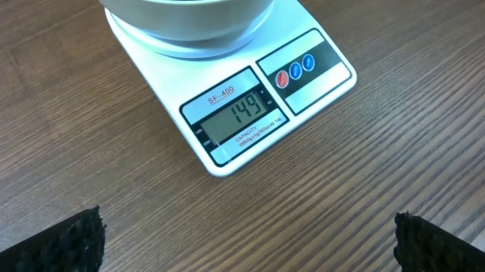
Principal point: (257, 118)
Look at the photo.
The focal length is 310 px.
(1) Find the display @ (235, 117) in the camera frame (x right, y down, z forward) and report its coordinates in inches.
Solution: (-0.7, 0.0, 9.5)
